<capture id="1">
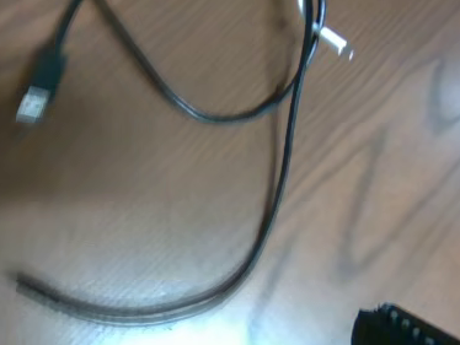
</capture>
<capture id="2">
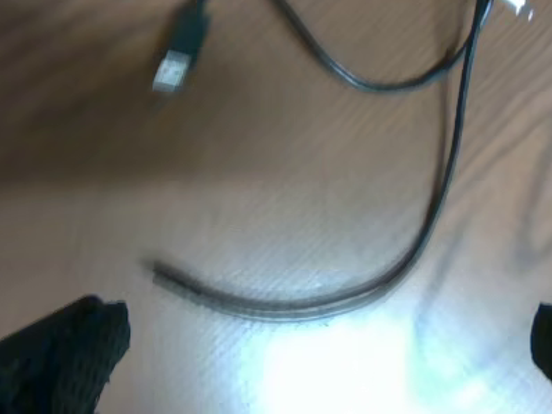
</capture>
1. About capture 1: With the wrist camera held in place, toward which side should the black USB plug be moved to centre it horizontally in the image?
right
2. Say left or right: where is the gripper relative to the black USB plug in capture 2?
right
